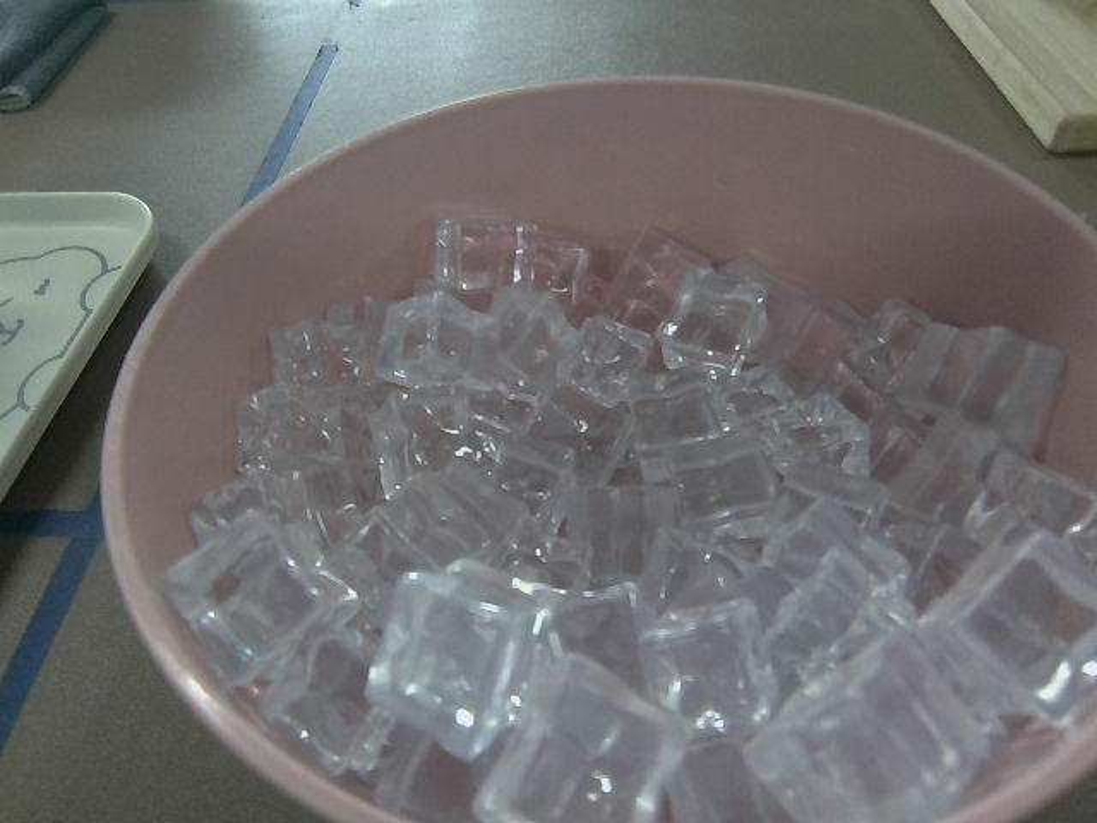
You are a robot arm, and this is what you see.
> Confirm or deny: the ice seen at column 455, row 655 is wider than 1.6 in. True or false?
false
